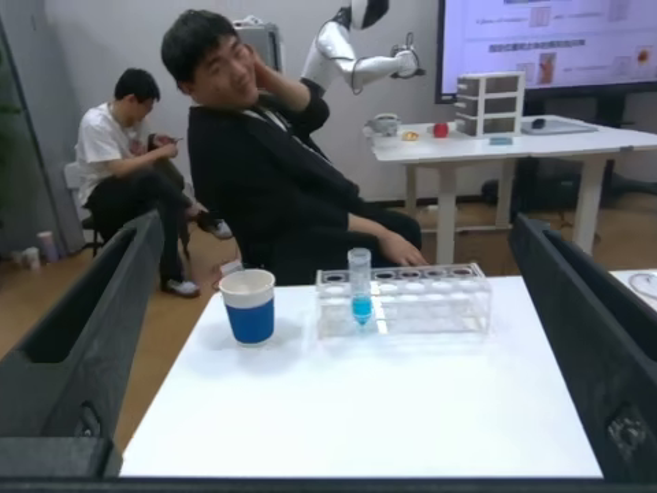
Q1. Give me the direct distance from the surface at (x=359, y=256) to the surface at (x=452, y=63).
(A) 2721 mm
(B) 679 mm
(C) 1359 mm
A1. A

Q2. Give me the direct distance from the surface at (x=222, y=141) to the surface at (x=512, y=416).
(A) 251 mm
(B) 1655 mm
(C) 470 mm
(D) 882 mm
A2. D

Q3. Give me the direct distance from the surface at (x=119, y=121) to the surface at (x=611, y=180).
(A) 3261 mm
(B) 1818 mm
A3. A

